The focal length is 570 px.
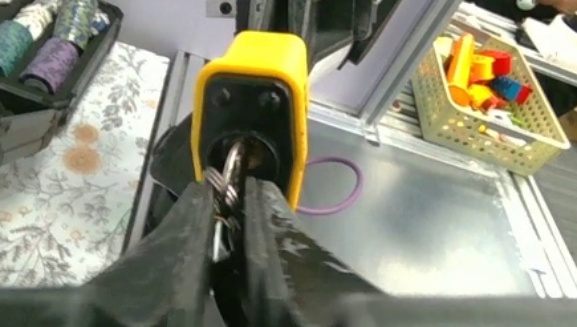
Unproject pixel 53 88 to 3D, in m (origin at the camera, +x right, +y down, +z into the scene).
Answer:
(-0.241, -0.076, 0.562)

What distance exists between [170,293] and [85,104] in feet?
2.038

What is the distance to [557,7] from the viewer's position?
1.302 meters

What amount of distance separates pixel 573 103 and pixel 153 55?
3.355 feet

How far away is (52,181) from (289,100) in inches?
18.85

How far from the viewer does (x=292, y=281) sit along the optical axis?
0.082 meters

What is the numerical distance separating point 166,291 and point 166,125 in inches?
24.47

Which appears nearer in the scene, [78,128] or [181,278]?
[181,278]

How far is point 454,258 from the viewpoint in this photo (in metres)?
0.726

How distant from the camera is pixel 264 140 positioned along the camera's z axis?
0.146m

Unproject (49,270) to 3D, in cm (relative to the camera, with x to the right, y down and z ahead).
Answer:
(-21.1, 9.4, 49.3)

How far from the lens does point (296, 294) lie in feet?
0.253

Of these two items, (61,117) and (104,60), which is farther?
(104,60)

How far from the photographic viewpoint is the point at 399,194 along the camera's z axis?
30.41 inches

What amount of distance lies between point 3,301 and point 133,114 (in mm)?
663

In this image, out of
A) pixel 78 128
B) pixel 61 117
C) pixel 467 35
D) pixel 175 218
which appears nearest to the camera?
pixel 175 218

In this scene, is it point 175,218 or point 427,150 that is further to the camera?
point 427,150

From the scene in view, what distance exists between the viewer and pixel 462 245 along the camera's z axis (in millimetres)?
752

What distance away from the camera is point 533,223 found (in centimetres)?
84.8

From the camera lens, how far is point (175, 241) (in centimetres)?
9.8

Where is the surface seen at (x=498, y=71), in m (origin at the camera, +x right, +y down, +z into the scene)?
(0.369, -0.165, 1.032)

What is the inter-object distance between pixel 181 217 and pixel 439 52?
92.2cm

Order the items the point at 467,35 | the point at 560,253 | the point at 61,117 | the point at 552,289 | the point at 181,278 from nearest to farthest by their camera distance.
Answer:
the point at 181,278 → the point at 61,117 → the point at 552,289 → the point at 560,253 → the point at 467,35
